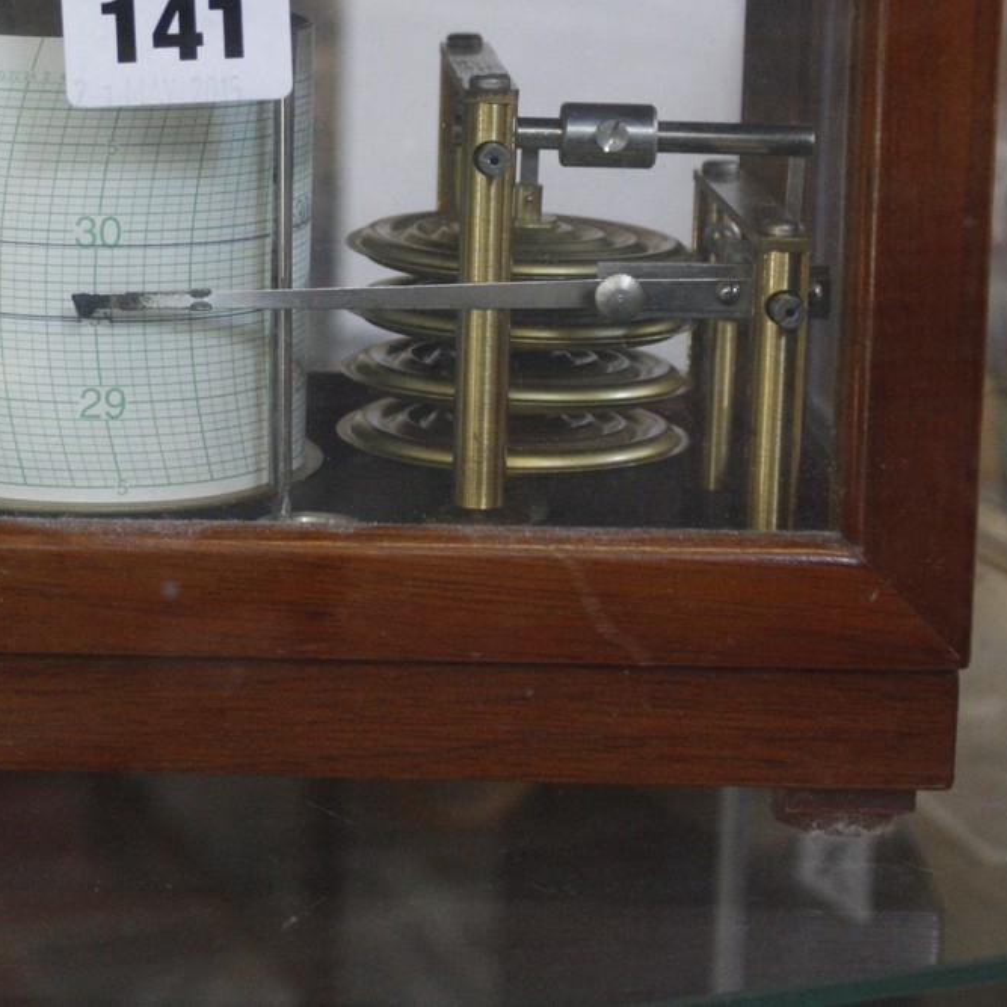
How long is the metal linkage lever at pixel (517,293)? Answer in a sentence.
I make the metal linkage lever at pixel (517,293) about 135 millimeters.
